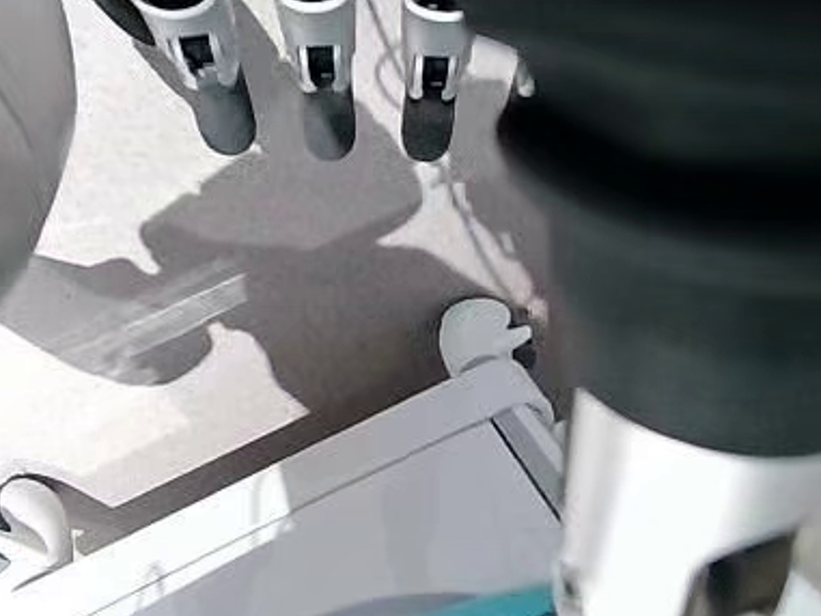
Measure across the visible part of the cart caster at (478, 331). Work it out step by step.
True size ≈ 9.0 cm
Endpoints: (439, 343), (512, 322)
Size in the image = √((512 - 439)² + (343 - 322)²) = 76 px
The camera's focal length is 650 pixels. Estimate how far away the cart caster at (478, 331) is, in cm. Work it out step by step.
Depth = focal length × true size / size in the image = 650 × 9.0 / 76 = 77.0 cm
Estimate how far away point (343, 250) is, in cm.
73.0
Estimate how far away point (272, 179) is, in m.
0.684
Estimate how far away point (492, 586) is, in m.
0.507
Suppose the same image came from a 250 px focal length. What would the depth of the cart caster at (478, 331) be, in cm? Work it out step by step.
Depth = focal length × true size / size in the image = 250 × 9.0 / 76 = 29.6 cm
